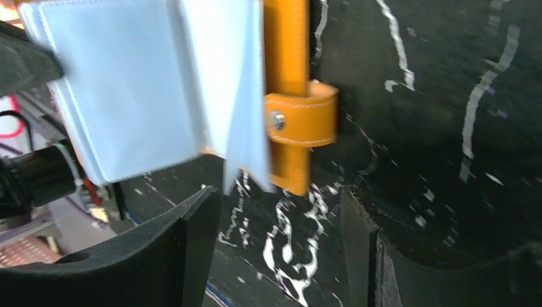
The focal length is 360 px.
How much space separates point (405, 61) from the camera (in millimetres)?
126

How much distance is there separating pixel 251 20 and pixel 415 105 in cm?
7.5

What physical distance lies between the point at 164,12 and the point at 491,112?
14.8 cm

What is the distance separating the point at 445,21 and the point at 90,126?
167mm

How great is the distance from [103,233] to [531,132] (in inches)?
20.32

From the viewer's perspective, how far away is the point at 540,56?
0.319 ft

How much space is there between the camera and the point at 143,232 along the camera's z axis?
0.10 meters

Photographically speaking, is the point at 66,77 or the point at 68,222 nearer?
the point at 66,77

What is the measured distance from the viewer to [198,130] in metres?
0.20

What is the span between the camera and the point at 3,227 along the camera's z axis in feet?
1.26

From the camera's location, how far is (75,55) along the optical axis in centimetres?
16.8

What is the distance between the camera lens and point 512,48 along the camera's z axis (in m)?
0.10

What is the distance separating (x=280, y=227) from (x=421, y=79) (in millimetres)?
125

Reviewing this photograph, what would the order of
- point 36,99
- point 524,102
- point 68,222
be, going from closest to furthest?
point 524,102
point 36,99
point 68,222

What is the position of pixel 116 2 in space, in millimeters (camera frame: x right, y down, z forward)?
(-69, -68, 164)

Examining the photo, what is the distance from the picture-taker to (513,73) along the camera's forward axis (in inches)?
4.07

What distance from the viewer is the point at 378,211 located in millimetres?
158

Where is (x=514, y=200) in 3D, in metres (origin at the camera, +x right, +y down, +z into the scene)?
(0.084, 0.016, 0.116)

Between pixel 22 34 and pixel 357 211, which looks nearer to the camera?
pixel 357 211

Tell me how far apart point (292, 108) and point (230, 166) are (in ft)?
0.24

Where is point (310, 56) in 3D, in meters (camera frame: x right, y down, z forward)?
(0.018, -0.043, 0.155)

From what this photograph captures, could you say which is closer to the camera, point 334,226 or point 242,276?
point 334,226

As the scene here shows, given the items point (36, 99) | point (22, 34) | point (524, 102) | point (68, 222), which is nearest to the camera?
point (524, 102)
